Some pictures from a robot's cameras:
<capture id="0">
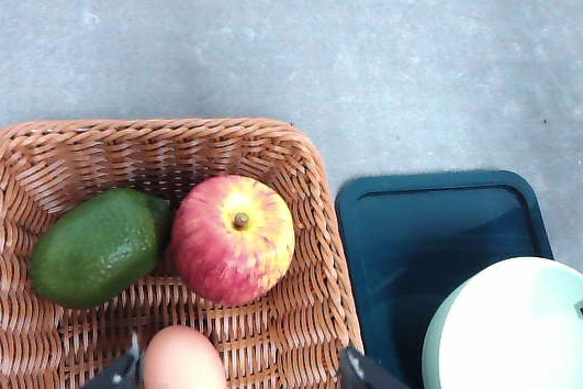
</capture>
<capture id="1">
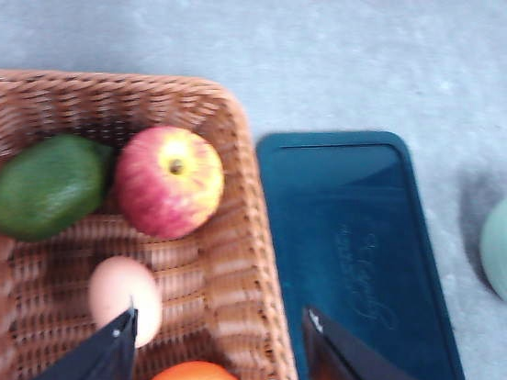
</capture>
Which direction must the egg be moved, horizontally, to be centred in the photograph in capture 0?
right
